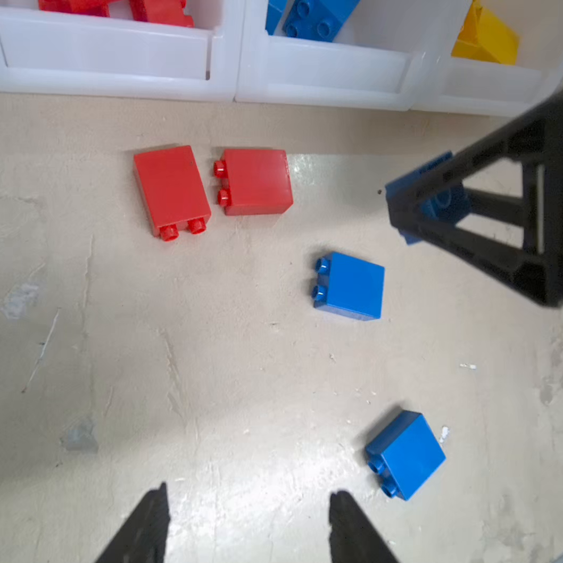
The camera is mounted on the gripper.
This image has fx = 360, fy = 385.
(1) Which side should I shove the yellow lego located at <489, 43> from, left or right, so it slides out of the frame across the closer side edge?
1: left 2: right
Solution: 1
(2) Which way, left or right in the image, would the yellow lego located at <489, 43> be shoved if the red lego located at <167, 169> were pushed straight into it?
1: left 2: right
Solution: 2
(3) If a perception system reported the red lego located at <167, 169>'s side relative to the gripper in the camera view without error, which side would it report, right or left?
1: right 2: left
Solution: 2
